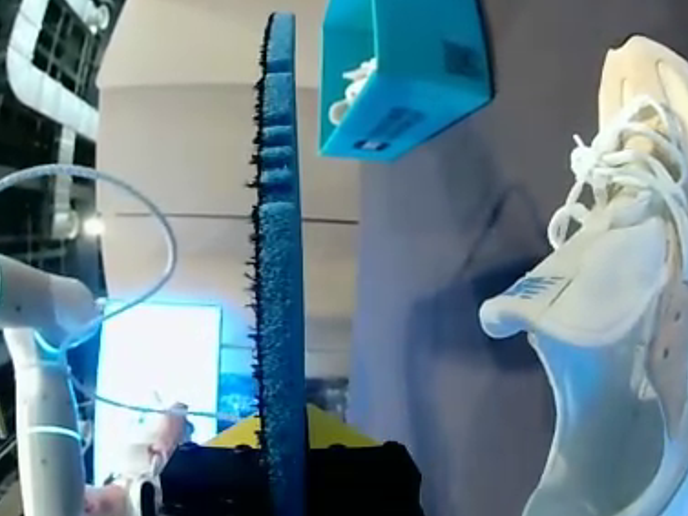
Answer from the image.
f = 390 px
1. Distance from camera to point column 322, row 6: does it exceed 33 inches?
yep
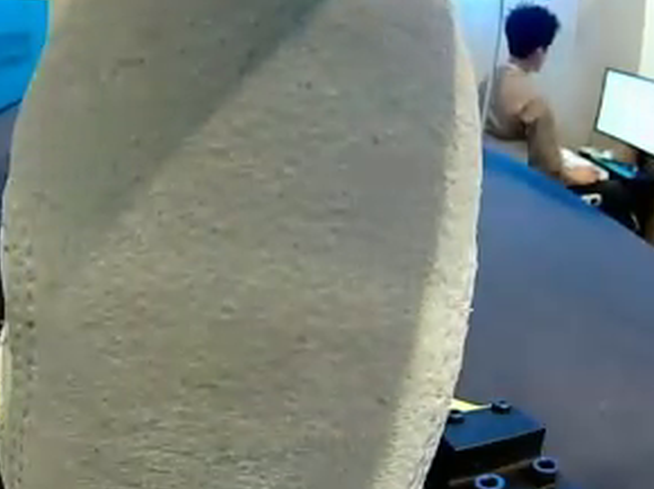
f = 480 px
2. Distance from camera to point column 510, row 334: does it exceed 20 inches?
nope
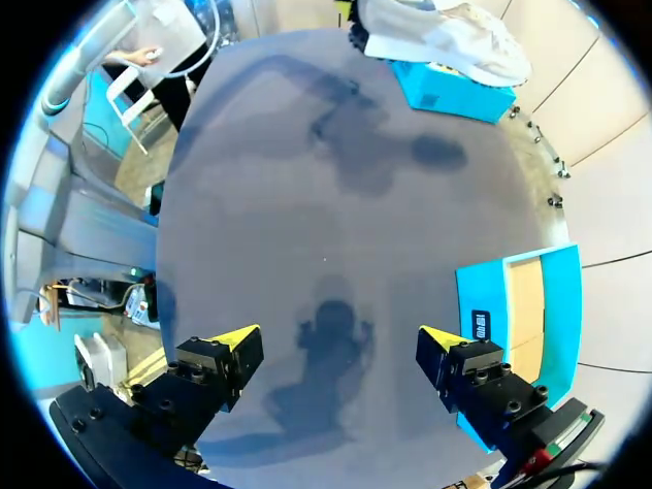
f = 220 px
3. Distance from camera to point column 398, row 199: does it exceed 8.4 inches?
yep
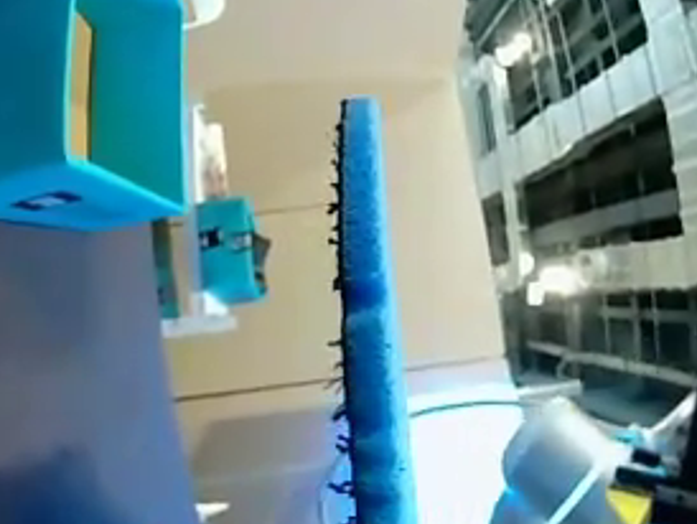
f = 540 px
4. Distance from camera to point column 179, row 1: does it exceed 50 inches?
nope
